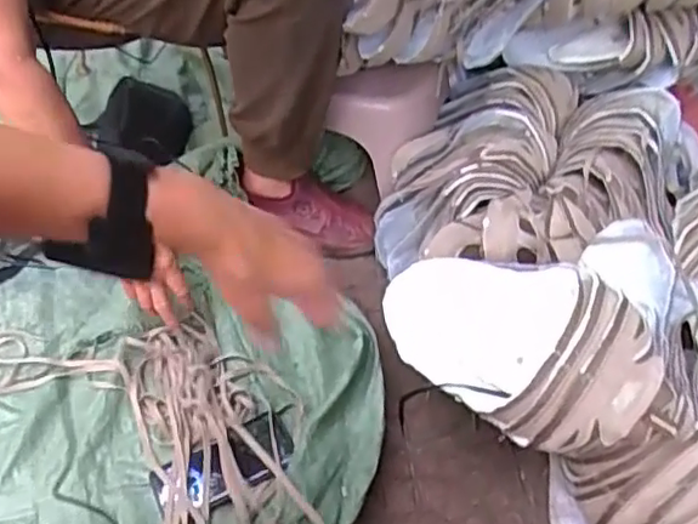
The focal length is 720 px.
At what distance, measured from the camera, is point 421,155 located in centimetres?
96.9

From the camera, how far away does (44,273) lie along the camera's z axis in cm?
102.3

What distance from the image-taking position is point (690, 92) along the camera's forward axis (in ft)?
3.946

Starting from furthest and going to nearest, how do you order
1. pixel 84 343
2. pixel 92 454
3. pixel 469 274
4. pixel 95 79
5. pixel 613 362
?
pixel 95 79 > pixel 84 343 > pixel 92 454 > pixel 469 274 > pixel 613 362

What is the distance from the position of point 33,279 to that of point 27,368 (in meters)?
0.148

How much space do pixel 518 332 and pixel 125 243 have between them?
17.04 inches

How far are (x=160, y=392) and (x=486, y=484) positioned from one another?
40.9 centimetres

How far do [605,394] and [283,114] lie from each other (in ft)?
1.666

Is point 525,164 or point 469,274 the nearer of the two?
point 469,274

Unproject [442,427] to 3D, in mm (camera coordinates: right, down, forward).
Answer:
(111, 196, 849)

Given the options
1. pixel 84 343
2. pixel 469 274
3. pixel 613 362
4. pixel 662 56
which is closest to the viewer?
pixel 613 362

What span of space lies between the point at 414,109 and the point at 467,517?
21.20 inches

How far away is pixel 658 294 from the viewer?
0.703 metres

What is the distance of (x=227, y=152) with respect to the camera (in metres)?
1.019

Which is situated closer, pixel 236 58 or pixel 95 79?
pixel 236 58

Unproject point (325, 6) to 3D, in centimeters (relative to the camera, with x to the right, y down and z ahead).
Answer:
(-2.6, -28.3, 79.3)

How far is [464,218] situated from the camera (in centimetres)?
87.8

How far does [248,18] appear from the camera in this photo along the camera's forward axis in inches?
31.88

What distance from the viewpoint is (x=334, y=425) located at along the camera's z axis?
2.673ft

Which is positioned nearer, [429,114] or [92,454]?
[92,454]

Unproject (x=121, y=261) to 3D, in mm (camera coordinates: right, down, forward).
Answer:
(-142, 0, 449)

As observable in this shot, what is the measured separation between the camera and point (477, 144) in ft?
3.071

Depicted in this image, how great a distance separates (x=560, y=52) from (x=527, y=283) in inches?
23.80
